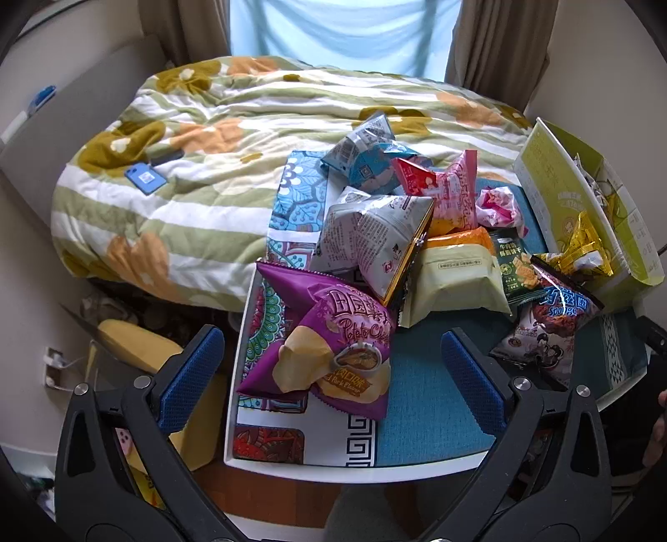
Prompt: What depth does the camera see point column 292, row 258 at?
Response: It's 27.4 centimeters away.

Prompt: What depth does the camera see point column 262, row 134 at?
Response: It's 68.3 centimeters away.

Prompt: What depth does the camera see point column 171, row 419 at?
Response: It's 5.7 centimeters away.

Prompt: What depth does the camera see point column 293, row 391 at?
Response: It's 15.6 centimeters away.

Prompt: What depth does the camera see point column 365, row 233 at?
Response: It's 20.6 centimeters away.

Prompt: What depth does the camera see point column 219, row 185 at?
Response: It's 59.0 centimeters away.

